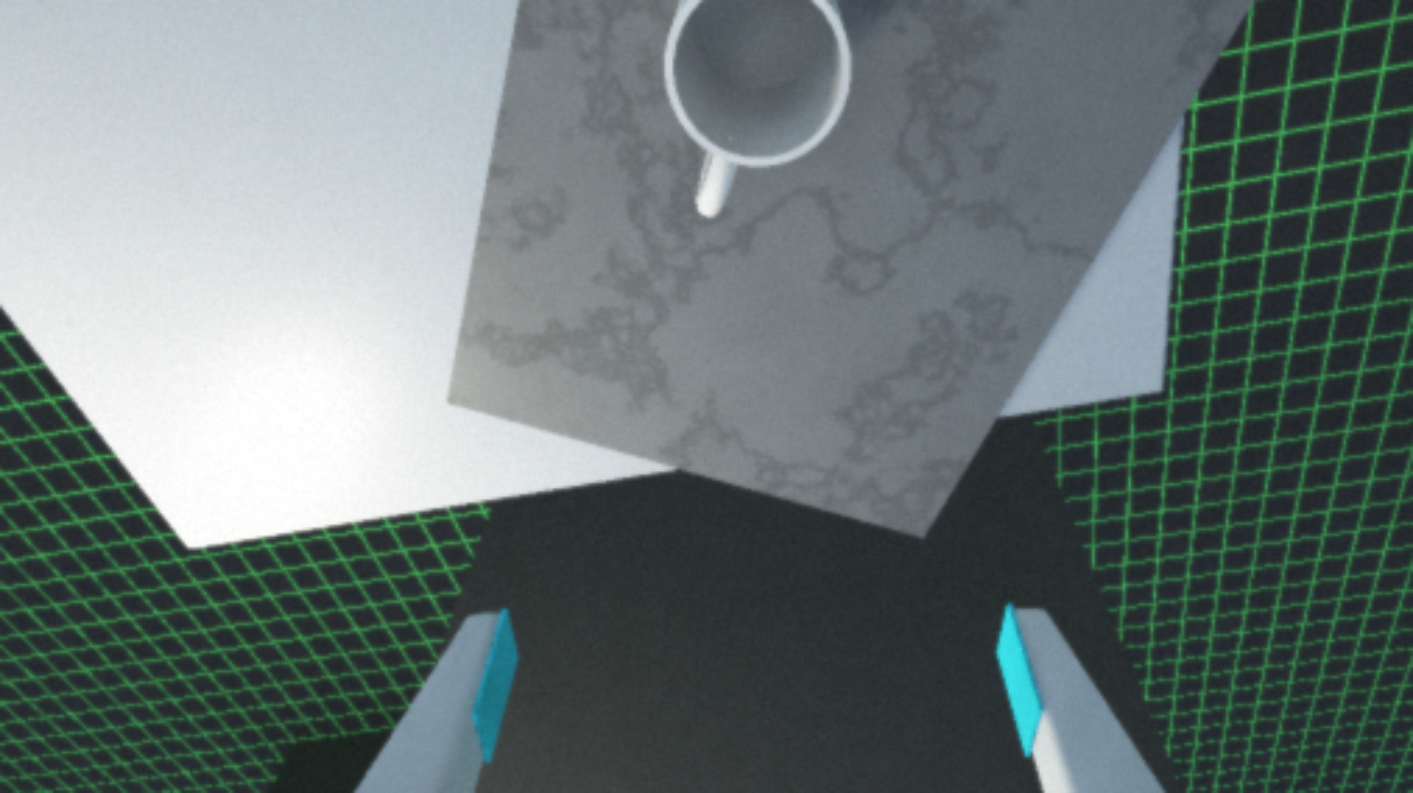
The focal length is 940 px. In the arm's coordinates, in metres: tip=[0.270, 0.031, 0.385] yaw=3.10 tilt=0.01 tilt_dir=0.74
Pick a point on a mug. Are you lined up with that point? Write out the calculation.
Mug: at (755, 54)
Where the gripper would land: (761, 58)
Offset right in the picture ≈ -0.003 m
Offset up in the picture ≈ 0.002 m
Picture right, in the arm's axes = (cos(yaw), sin(yaw)) = (cos(3.10), sin(3.10)) = (-0.999, 0.042)
Picture up, in the arm's axes = (-sin(yaw), cos(yaw)) = (-0.042, -0.999)
Move = offset right × picture right + offset up × picture up = -0.003 × (-0.999, 0.042) + 0.002 × (-0.042, -0.999) = (0.003, -0.002) m
Goal = tip + move = (0.270, 0.031) + (0.003, -0.002) = (0.273, 0.029) m
Distance to move = √(0.003² + (-0.002)²) = 0.004 m
Lined up (within 0.02 m)? 0.004 < 0.02, so yes
